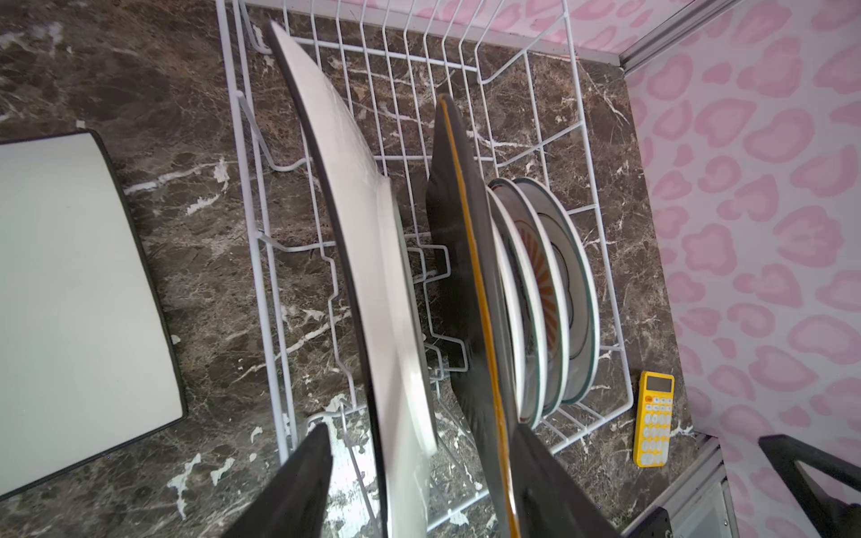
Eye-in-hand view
To reach the plate seen at (581, 297), the dish rack seen at (444, 62) would have to move horizontally in the image, toward the right.
Relative to the dish rack seen at (444, 62), the plate seen at (581, 297) in camera depth is closer.
The way the dish rack seen at (444, 62) must go, vertically in the frame, to land at the plate seen at (581, 297) is down.
